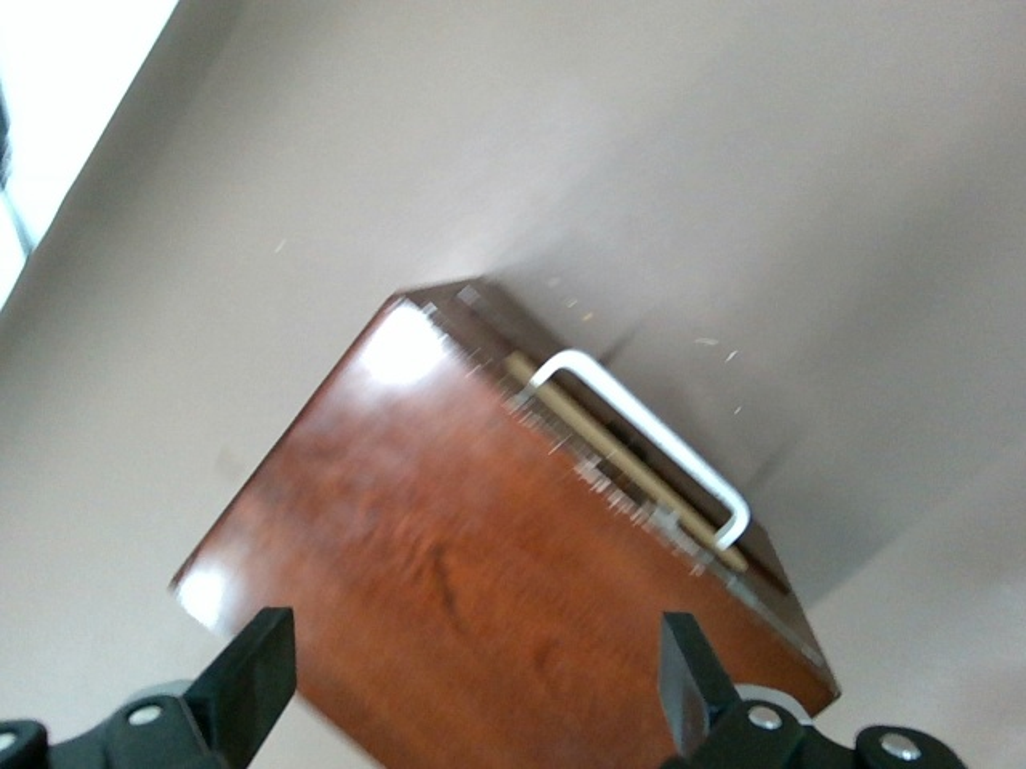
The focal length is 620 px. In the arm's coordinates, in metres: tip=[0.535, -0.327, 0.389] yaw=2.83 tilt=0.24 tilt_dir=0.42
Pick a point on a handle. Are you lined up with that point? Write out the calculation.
Handle: pixel (574, 361)
Going straight down, the gripper lands at: (572, 387)
Error right in the image ≈ 0.003 m
Error up in the image ≈ 0.023 m
Image right, in the arm's axes = (cos(yaw), sin(yaw)) = (cos(2.83), sin(2.83)) = (-0.952, 0.307)
Image up, in the arm's axes = (-sin(yaw), cos(yaw)) = (-0.307, -0.952)
Move = error right * image right + error up * image up = 0.003 * (-0.952, 0.307) + 0.023 * (-0.307, -0.952) = (-0.010, -0.021) m
Target = tip + move = (0.535, -0.327) + (-0.010, -0.021) = (0.525, -0.348) m
Distance to move = sqrt((-0.010)^2 + (-0.021)^2) = 0.023 m
Lined up (within 0.02 m)? 0.023 >= 0.02, so no
